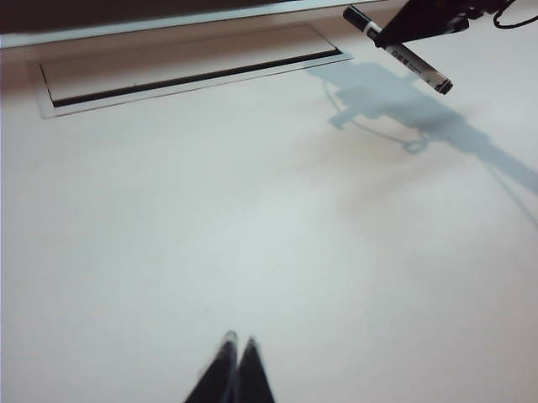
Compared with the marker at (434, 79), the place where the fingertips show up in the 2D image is lower.
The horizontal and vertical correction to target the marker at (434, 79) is 16.7cm to the right and 0.0cm up.
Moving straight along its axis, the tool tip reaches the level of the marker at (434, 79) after 33.9cm.
